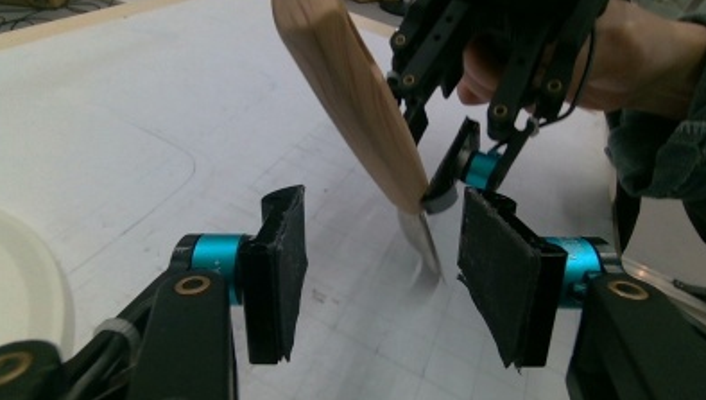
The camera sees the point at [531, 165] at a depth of 0.344m.
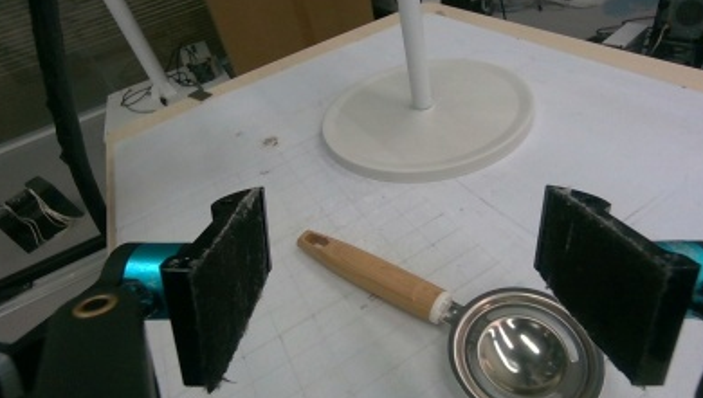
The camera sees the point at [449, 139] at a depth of 0.340m.
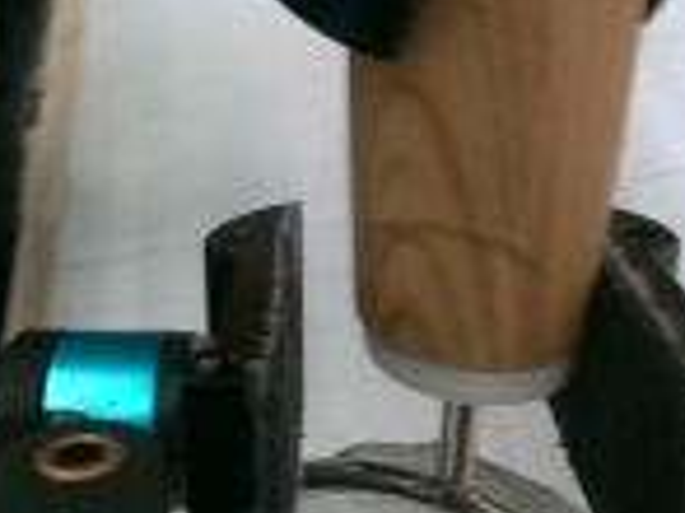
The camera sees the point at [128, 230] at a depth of 0.311m.
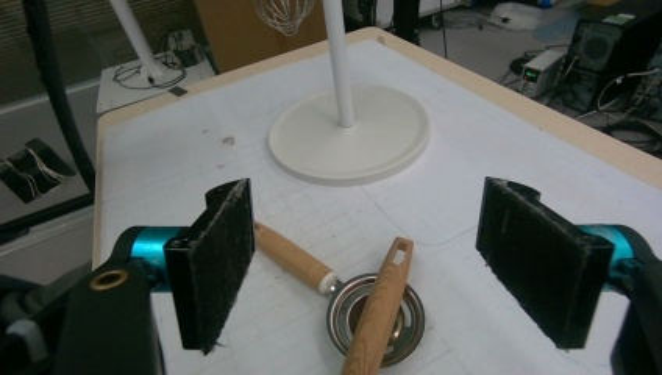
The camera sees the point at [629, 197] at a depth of 0.311m.
